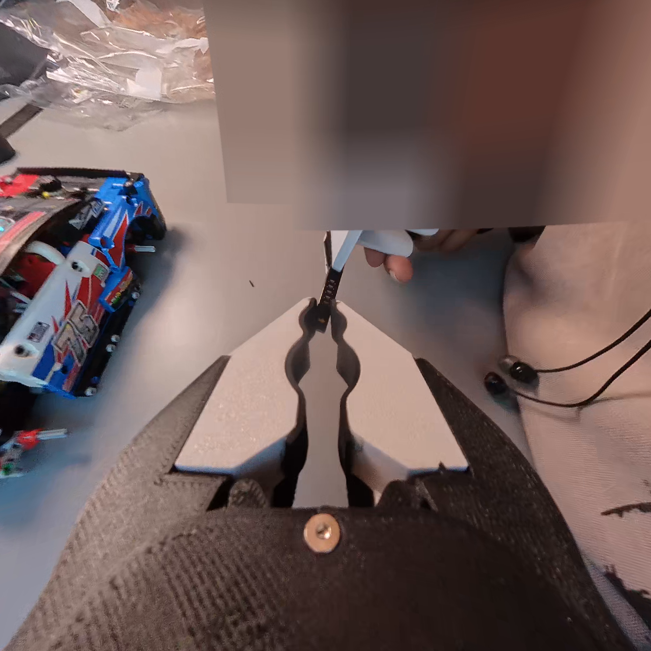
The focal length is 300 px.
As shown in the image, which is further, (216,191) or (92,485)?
(216,191)

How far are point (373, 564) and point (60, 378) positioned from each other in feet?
0.701

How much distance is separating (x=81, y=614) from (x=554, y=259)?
0.255 m

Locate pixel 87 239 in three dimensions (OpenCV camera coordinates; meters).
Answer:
(-0.167, -0.060, 0.208)

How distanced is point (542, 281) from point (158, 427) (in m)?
0.235

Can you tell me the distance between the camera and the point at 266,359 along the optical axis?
95 mm

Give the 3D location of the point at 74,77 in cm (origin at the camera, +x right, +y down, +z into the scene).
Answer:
(-32.5, -32.0, 38.8)

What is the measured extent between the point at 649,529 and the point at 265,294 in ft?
0.800

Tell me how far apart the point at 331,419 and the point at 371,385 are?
0.114 metres

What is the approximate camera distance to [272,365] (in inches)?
3.62

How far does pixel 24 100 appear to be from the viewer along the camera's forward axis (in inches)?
15.43

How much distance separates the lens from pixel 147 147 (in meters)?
0.364

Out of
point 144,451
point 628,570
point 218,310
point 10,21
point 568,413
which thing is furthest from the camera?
point 10,21

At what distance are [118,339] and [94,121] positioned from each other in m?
0.364

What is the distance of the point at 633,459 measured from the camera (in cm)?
12.8

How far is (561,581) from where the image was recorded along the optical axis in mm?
48

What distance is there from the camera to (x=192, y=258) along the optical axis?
265 millimetres

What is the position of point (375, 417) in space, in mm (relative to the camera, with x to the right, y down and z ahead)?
(13, 24, 76)

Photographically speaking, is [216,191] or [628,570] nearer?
[628,570]

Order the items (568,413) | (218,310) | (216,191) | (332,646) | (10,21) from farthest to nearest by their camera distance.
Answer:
1. (10,21)
2. (216,191)
3. (218,310)
4. (568,413)
5. (332,646)

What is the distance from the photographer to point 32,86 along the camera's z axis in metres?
0.394

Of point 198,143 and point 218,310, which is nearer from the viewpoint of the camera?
point 218,310

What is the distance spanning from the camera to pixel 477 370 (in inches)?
8.36
